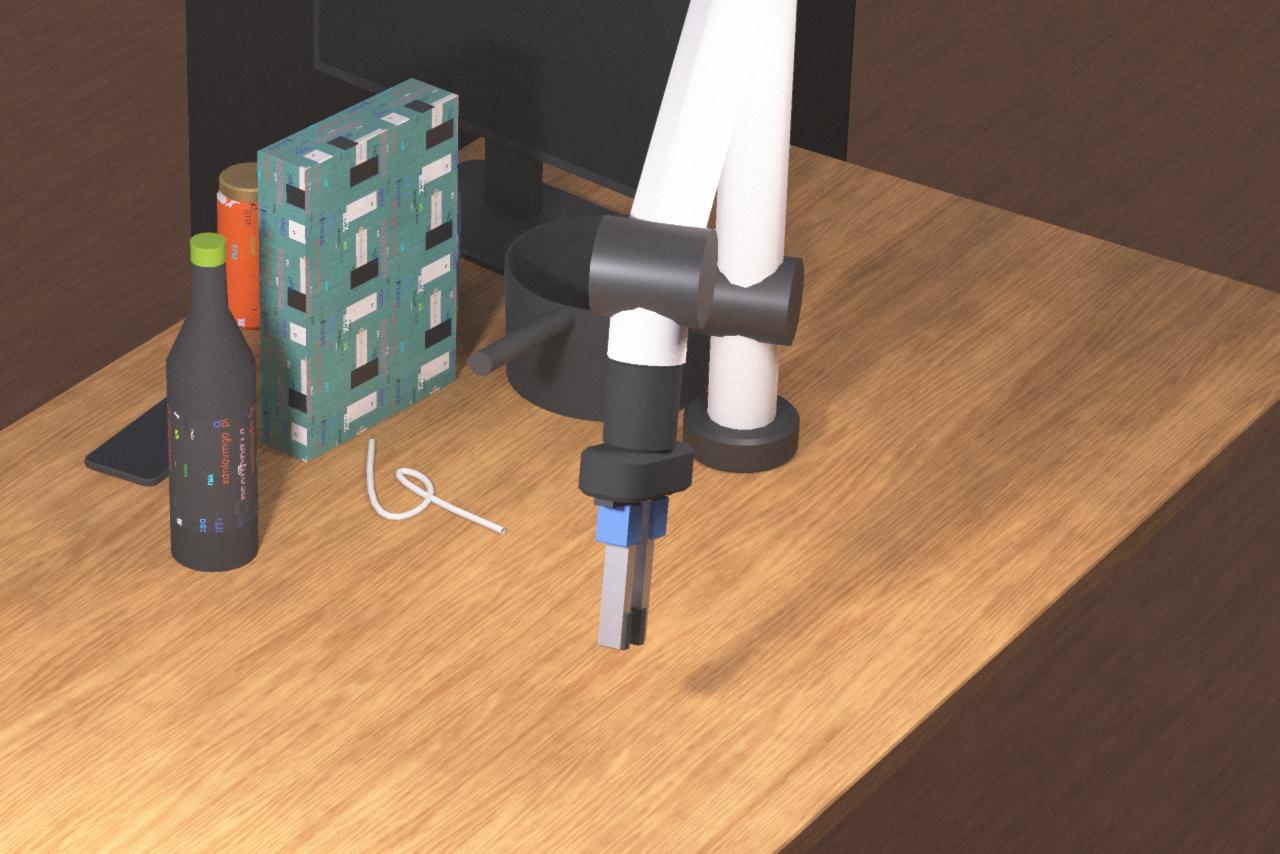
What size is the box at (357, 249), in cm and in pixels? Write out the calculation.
True size ≈ 30.6 cm
Endpoints: (357, 104), (357, 434)
Apparent size = 434 − 104 = 330 px
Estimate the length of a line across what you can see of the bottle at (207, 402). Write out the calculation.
True size ≈ 7.4 cm
Endpoints: (167, 403), (255, 401)
Apparent size = √((255 − 167)² + (403 − 401)²) = 88 px
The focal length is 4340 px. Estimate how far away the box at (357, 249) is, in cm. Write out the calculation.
Distance = focal length × true size / apparent size = 4340 × 30.6 / 330 = 402.4 cm
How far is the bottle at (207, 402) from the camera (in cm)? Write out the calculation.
Distance = focal length × true size / apparent size = 4340 × 7.4 / 88 = 365.0 cm
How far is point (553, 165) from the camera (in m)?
4.251
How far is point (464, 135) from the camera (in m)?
5.473
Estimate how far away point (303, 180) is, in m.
3.770
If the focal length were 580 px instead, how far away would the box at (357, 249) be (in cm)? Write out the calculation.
Distance = focal length × true size / apparent size = 580 × 30.6 / 330 = 53.8 cm
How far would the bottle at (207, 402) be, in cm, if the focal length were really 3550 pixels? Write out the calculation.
Distance = focal length × true size / apparent size = 3550 × 7.4 / 88 = 298.5 cm
